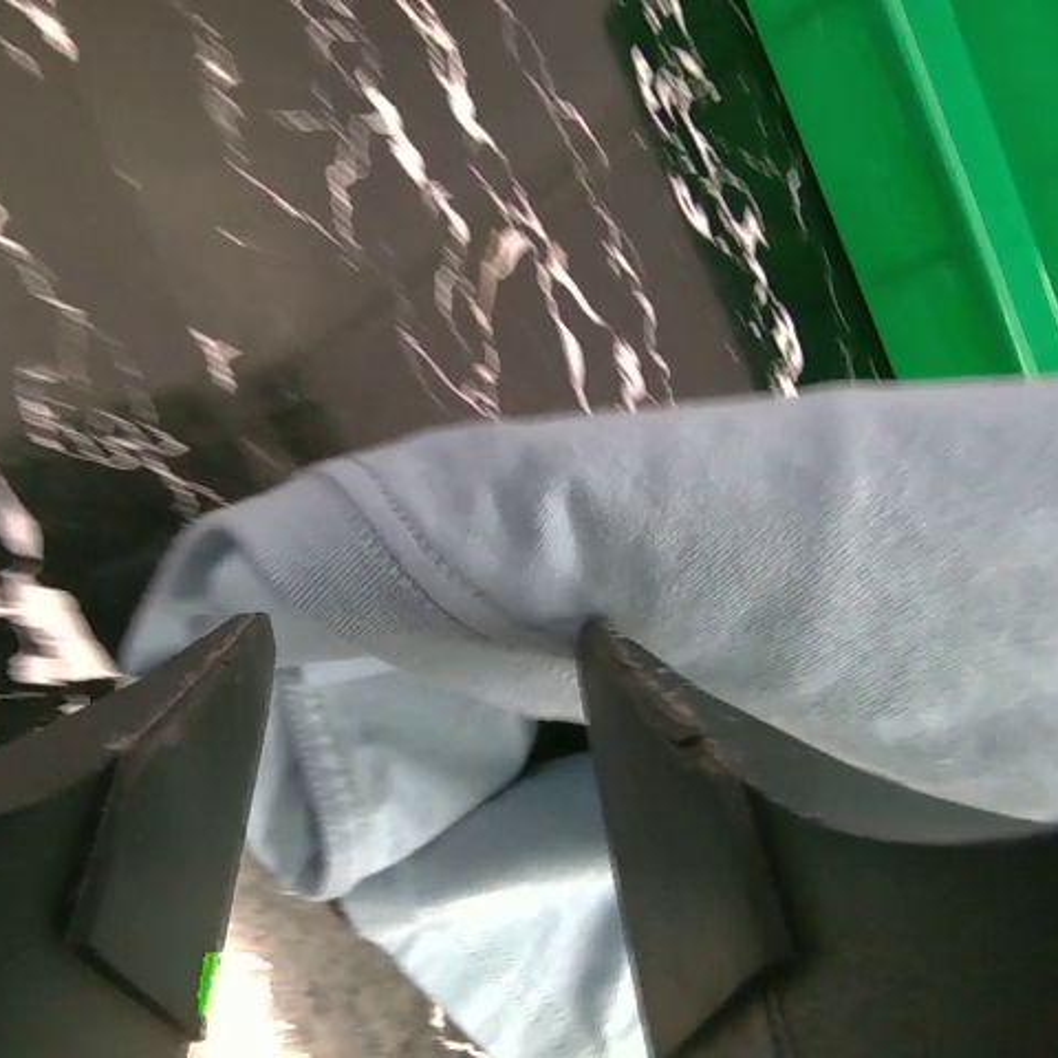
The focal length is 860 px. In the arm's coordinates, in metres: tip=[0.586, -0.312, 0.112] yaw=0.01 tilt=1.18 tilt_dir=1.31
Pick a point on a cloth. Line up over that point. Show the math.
Cloth: at (884, 567)
Where the gripper would land: (424, 648)
Offset right in the picture ~ 0.058 m
Offset up in the picture ~ 0.013 m
Picture right, in the arm's axes = (cos(yaw), sin(yaw)) = (cos(0.01), sin(0.01)) = (1.000, 0.010)
Picture up, in the arm's axes = (-sin(yaw), cos(yaw)) = (-0.010, 1.000)
Move = offset right * picture right + offset up * picture up = 0.058 * (1.000, 0.010) + 0.013 * (-0.010, 1.000) = (0.058, 0.014) m
Target = tip + move = (0.586, -0.312) + (0.058, 0.014) = (0.644, -0.298) m
Length of the move = sqrt(0.058**2 + 0.014**2) = 0.060 m
Lined up before moving (within 0.02 m)? 0.060 >= 0.02, so no
